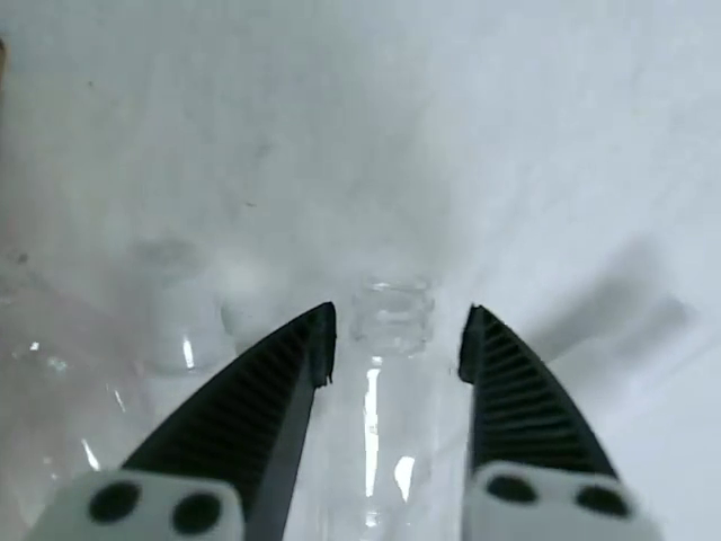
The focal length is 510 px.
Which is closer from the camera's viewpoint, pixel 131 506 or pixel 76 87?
pixel 131 506

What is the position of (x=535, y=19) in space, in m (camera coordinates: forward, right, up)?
(0.128, 0.041, 0.063)

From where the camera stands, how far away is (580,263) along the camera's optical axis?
14.5cm

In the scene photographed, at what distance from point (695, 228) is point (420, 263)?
7.9 centimetres

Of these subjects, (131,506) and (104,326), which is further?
(104,326)

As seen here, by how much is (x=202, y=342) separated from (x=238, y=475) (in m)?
0.067

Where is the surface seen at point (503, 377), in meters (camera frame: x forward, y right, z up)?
(0.106, 0.028, -0.022)

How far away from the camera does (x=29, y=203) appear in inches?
5.22

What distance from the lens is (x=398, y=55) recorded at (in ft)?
0.419

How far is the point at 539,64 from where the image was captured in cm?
13.0

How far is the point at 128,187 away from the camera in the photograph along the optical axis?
13.4cm

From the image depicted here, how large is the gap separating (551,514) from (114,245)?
12.2cm

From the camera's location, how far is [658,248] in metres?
0.146

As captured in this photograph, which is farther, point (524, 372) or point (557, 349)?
point (557, 349)

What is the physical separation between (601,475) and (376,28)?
10.8cm

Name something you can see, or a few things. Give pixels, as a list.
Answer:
- clear bottle [391, 310]

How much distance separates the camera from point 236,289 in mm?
143

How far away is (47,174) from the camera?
0.429 ft
